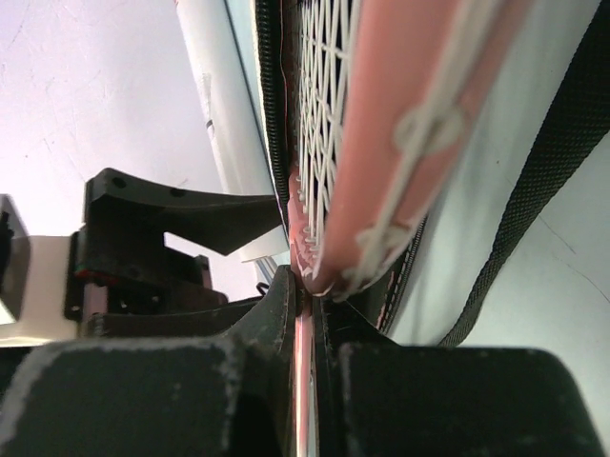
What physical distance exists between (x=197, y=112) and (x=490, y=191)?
25.82 inches

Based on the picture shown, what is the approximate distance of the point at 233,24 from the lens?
488mm

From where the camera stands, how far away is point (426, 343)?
0.738ft

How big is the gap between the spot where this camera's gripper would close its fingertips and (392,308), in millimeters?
114

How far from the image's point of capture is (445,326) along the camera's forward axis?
202 mm

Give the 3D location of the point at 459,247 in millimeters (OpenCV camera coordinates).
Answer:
(71, 8, 174)

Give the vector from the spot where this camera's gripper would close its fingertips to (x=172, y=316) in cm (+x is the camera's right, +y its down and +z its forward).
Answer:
(-6.4, 2.4, 2.8)

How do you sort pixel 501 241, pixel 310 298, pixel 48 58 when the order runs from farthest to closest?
1. pixel 48 58
2. pixel 501 241
3. pixel 310 298

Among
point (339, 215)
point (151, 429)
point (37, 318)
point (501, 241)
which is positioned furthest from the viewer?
point (37, 318)

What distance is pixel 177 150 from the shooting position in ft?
2.346

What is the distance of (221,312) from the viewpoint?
0.613 feet

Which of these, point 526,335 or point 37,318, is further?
point 37,318

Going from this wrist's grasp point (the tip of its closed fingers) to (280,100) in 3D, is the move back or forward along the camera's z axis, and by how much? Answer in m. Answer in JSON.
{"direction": "forward", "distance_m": 0.025}

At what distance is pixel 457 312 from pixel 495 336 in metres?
0.024

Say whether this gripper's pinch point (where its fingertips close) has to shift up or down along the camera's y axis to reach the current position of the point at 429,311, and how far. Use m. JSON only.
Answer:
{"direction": "down", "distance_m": 0.030}

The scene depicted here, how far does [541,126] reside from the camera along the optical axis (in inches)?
4.75

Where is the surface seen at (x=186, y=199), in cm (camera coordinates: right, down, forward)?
(-7.5, -1.9, 22.6)

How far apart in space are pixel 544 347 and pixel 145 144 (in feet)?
2.322

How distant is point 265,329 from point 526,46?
0.120m

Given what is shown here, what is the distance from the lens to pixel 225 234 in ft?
0.834

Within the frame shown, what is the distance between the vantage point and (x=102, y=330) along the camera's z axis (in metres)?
0.157

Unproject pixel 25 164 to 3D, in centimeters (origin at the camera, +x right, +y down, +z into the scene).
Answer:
(-48.9, -11.5, 63.4)

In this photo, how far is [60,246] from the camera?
187 mm

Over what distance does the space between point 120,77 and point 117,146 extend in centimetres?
11.9

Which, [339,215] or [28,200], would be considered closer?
[339,215]

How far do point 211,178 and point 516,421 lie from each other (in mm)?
770

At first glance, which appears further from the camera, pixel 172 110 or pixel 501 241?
pixel 172 110
